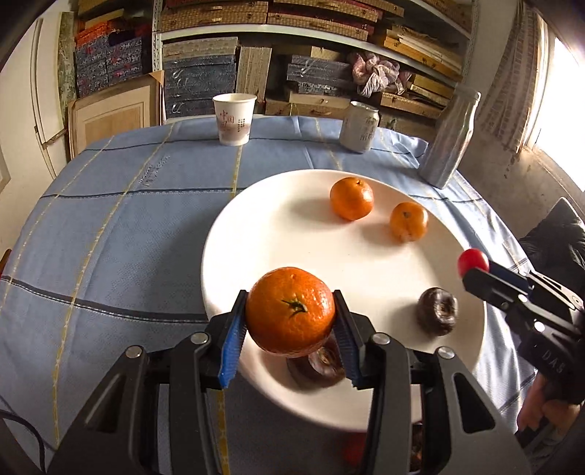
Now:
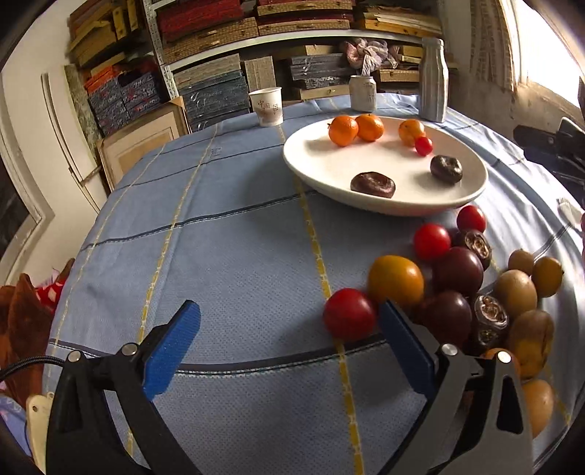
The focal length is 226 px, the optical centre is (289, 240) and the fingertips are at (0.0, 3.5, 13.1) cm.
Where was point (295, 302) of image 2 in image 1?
out of view
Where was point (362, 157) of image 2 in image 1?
[328, 254]
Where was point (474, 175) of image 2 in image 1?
[470, 327]
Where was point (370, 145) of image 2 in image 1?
[345, 229]
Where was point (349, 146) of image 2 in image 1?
[315, 226]
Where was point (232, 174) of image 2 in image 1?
[151, 229]
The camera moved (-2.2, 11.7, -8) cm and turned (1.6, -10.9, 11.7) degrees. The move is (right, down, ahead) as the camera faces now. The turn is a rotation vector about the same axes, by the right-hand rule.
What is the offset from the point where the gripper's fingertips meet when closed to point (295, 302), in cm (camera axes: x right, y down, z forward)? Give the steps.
Match in image 1: out of view, so can't triangulate
Depth ≈ 15.4 cm
Right of the camera = (x - centre x) · depth / focal length = (295 - 289) · 15.4 / 226 = 0.4 cm
Down from the camera = (y - centre y) · depth / focal length = (302 - 240) · 15.4 / 226 = 4.2 cm
From the fingertips = (right, down, depth) - fingertips = (0.4, 4.2, 15.4) - (0.0, 3.5, 13.1) = (0.4, 0.7, 2.3) cm
Between the fingers? no
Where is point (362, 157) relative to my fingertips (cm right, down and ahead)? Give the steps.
Match in image 1: (328, 254)
Lens distortion: too large to triangulate
Depth ≈ 27.1 cm
Right of the camera ≈ 9.7 cm
Down from the camera ≈ -11.0 cm
From the fingertips = (right, down, depth) - fingertips = (9.7, -11.0, 27.1) - (0.0, 3.5, 13.1) = (9.7, -14.5, 14.0) cm
Between the fingers? no
